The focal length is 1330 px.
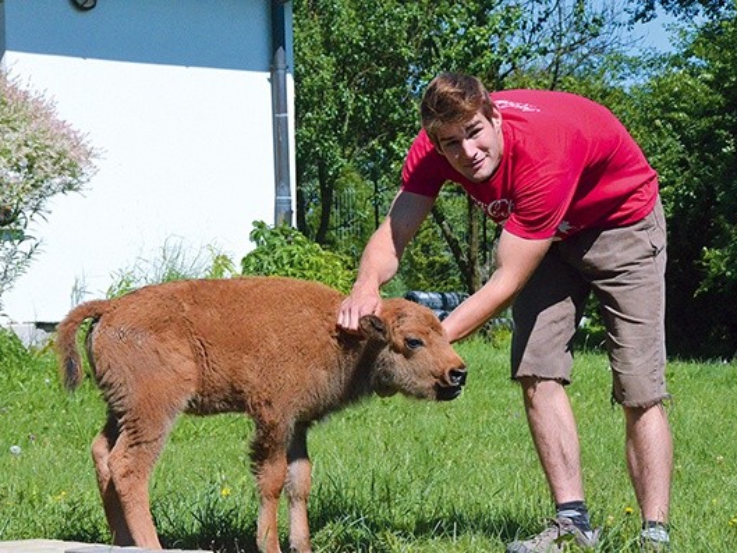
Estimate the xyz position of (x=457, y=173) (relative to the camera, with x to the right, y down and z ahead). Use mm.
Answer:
(373, -431, 5579)

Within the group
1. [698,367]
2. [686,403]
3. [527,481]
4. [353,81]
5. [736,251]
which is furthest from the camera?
[353,81]

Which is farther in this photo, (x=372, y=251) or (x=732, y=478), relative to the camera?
(x=732, y=478)

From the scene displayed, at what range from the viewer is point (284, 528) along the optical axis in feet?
20.4

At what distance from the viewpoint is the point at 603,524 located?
616 cm

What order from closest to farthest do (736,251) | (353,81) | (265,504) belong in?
1. (265,504)
2. (736,251)
3. (353,81)

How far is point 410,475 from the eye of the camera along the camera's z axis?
23.9 feet

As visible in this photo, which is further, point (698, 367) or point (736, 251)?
point (736, 251)

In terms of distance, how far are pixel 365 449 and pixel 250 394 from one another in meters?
2.90

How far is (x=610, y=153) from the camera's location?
553cm

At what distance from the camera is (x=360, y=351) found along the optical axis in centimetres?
582

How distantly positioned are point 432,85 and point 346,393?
149 centimetres

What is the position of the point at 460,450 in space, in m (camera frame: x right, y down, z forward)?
(0.59, 1.12, 8.62)

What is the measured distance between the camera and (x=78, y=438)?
29.5 ft

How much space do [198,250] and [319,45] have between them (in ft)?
33.2

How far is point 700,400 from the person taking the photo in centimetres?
1143

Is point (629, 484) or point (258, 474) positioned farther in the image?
point (629, 484)

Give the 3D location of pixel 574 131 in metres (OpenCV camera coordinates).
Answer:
(0.82, -0.58, 5.34)

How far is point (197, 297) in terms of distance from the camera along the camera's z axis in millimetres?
5784

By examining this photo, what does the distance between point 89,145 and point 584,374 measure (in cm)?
589

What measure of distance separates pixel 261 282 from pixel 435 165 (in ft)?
3.11

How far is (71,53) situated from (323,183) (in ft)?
41.2

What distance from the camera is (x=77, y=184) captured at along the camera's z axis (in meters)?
12.9
